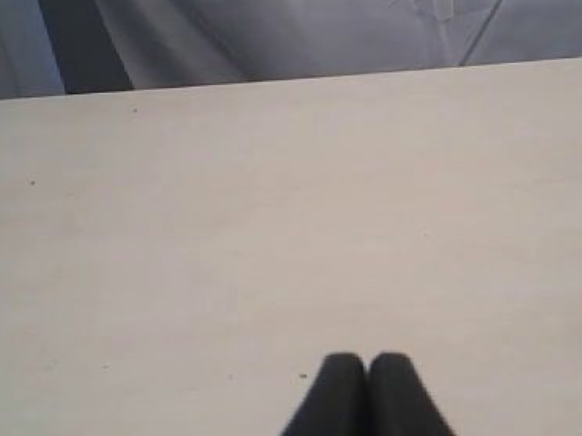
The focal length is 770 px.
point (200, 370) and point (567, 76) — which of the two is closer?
point (200, 370)

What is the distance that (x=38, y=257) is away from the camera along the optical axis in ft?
1.62

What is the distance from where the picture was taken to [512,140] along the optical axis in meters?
0.55

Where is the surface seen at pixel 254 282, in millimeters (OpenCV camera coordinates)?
(-21, 37, 445)

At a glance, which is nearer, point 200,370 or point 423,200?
point 200,370

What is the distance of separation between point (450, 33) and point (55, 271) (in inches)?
20.23

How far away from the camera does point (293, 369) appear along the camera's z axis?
38.0 centimetres

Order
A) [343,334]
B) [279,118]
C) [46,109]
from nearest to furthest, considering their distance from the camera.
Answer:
1. [343,334]
2. [279,118]
3. [46,109]

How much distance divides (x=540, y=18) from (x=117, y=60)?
0.52m

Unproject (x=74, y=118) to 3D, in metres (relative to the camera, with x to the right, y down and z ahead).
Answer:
(-0.181, -0.084, 0.673)

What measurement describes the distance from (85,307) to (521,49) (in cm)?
56.8

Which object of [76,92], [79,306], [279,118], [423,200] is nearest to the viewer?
[79,306]

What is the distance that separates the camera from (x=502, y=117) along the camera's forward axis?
586 mm

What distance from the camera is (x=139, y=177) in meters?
0.57

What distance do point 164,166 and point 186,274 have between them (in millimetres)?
144

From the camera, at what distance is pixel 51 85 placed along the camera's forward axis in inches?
42.96

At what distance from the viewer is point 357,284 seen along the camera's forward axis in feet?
1.42

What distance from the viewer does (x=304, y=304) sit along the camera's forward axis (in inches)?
16.59

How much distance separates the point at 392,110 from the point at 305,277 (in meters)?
0.23

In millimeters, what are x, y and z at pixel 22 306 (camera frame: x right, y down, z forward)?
(-149, 49, 453)

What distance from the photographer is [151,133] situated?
63.1 centimetres

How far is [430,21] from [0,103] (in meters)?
0.43

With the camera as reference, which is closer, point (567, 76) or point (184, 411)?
point (184, 411)
